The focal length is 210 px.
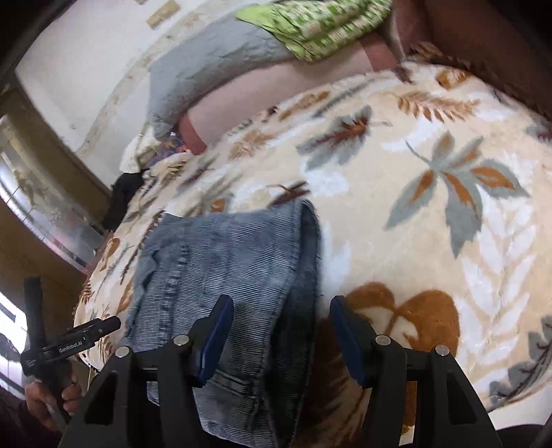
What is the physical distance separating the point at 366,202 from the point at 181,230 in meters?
0.187

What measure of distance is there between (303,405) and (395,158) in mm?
247

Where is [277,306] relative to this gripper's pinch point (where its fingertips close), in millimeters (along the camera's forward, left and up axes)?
(5, 2, -5)

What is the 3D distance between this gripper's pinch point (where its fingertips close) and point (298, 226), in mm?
56

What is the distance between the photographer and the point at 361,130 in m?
0.260

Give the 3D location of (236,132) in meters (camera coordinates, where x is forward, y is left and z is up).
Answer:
(0.579, 0.132, 0.340)

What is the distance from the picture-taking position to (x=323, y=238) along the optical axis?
0.186 meters

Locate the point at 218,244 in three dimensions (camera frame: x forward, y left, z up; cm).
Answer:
(17.4, 5.2, -0.2)

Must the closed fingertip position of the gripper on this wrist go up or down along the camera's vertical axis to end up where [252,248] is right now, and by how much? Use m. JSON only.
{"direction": "up", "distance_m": 0.032}

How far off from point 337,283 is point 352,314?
0.198ft

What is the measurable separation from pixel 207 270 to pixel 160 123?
0.781 metres

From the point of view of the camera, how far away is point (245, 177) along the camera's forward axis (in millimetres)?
344

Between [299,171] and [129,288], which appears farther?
[129,288]

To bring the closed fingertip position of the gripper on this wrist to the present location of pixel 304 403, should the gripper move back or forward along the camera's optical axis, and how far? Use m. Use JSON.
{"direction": "back", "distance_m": 0.018}

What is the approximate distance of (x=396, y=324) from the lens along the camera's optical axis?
0.370 ft

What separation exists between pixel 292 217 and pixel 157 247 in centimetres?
16.0

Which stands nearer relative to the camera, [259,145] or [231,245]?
[231,245]

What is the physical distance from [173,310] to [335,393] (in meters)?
0.140

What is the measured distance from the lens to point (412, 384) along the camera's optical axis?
0.286 feet

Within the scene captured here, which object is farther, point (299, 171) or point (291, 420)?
point (299, 171)

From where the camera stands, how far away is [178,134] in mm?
689

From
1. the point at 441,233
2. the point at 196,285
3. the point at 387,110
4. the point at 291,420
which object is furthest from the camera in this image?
the point at 387,110

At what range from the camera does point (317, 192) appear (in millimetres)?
230

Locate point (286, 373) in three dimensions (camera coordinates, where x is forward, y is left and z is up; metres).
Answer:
(0.117, -0.004, -0.084)

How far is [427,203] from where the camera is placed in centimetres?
14.4

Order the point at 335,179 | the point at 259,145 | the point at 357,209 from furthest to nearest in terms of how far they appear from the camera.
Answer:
the point at 259,145, the point at 335,179, the point at 357,209

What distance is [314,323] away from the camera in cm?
13.7
